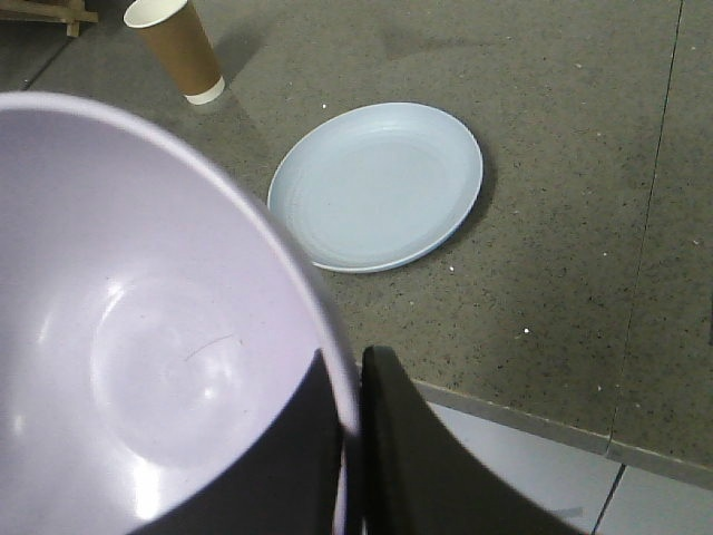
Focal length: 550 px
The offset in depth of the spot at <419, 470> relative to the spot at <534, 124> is -504 mm.
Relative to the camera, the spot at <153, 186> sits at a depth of 134 mm.
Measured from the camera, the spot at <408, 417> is 87 mm away.
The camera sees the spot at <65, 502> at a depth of 152 mm.
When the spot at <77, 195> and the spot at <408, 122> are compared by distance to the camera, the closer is the spot at <77, 195>.
